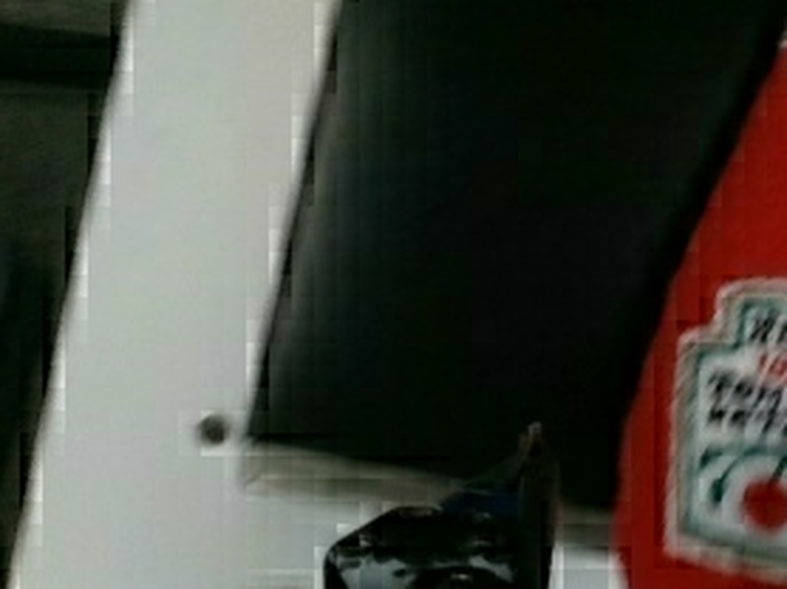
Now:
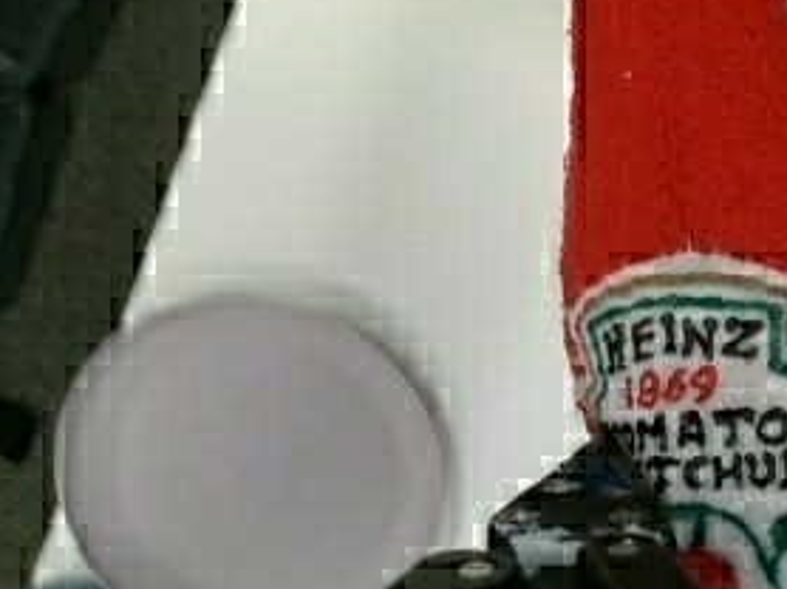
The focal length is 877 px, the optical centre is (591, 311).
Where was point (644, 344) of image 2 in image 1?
moved
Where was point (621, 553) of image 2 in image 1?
on the gripper
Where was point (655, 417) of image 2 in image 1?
moved
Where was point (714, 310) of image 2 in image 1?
moved
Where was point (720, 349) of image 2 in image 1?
moved
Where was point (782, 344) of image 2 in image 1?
moved
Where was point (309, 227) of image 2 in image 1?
out of view
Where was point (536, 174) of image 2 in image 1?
out of view
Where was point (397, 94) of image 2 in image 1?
out of view
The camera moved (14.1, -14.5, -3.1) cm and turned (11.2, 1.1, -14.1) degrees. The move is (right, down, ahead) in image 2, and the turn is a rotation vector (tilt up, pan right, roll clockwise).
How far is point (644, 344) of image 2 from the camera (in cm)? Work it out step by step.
Match in image 1: it moved, so can't triangulate
Estimated depth ≈ 15.1 cm
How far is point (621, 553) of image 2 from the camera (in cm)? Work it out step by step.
Match in image 1: it moves with the camera, so can't triangulate
Estimated depth ≈ 11.0 cm
